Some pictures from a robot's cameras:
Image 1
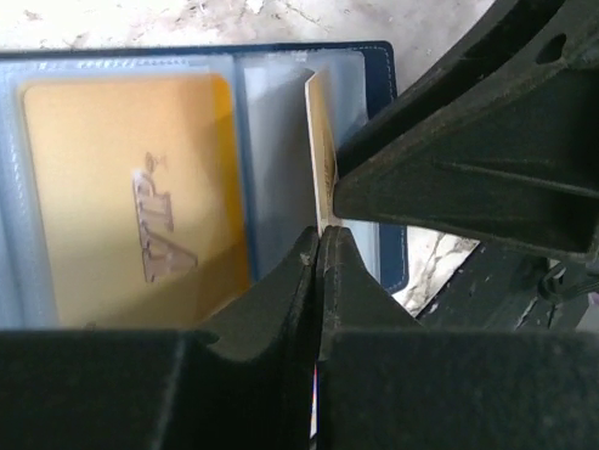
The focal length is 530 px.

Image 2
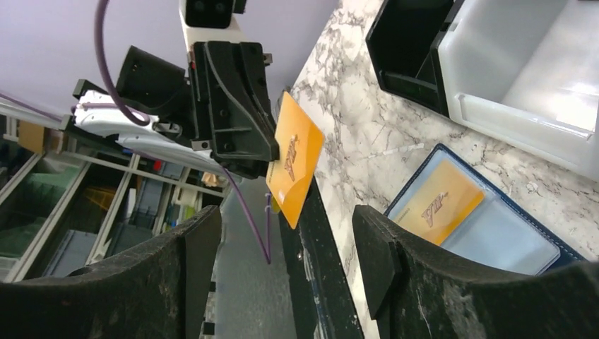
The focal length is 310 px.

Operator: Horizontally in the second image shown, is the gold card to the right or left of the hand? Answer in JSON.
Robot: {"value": "right"}
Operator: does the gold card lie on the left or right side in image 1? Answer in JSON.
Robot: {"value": "left"}
